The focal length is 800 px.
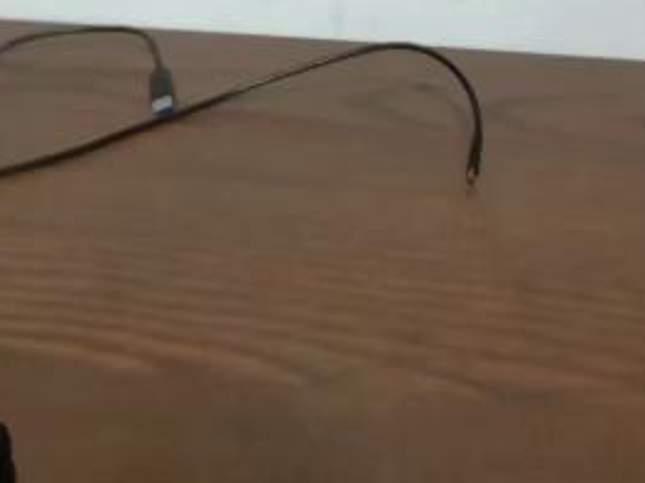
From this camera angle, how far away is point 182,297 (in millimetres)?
369

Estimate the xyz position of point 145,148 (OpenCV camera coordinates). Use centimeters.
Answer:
(-10.3, -5.6, 47.6)

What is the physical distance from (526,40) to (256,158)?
0.249 m

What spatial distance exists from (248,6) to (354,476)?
1.336 feet

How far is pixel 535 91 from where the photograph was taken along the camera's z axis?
54.0 centimetres

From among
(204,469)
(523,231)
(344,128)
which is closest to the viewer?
(204,469)

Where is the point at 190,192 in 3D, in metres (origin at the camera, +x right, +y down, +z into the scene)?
(-0.071, -0.027, 0.438)

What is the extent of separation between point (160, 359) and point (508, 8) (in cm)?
38.2

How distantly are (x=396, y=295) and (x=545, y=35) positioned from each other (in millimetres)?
309

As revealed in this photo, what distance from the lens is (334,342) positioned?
34.8 cm

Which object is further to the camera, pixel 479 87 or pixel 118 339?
pixel 479 87

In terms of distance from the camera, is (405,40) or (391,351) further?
(405,40)

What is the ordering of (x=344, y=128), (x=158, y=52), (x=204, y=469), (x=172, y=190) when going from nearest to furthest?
(x=204, y=469), (x=172, y=190), (x=344, y=128), (x=158, y=52)

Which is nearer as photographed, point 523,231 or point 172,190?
point 523,231

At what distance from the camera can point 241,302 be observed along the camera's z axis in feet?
1.202

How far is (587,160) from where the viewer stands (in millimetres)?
469

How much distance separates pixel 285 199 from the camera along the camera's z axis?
434 millimetres

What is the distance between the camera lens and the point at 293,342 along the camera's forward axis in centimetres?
34.8

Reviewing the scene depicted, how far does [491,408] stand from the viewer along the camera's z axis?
0.318m

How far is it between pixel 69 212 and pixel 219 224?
78 millimetres

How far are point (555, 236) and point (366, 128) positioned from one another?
14.6 centimetres

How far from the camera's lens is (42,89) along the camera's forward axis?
533 mm

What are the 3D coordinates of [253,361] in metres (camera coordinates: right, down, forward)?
(-0.028, 0.049, 0.338)
